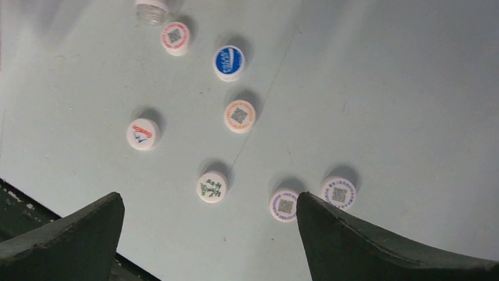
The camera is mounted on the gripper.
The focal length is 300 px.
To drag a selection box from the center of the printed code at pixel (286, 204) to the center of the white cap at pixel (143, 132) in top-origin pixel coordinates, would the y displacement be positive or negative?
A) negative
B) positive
A

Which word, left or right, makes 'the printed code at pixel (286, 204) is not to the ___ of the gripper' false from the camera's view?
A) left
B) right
B

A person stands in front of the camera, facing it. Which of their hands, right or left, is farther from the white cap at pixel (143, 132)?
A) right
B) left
B

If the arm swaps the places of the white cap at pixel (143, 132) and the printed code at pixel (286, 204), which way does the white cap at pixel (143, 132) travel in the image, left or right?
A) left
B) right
B

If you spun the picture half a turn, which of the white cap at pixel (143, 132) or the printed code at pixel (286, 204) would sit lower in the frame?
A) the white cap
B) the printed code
A

